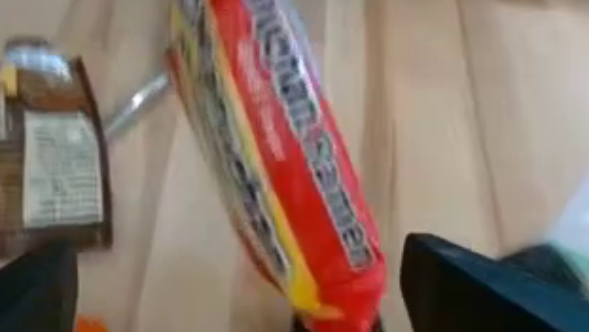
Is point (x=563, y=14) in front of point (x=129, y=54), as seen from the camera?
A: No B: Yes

A

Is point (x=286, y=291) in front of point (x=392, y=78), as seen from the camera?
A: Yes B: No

A

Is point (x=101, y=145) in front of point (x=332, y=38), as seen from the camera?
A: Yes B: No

A

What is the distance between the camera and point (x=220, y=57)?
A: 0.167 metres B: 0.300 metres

A

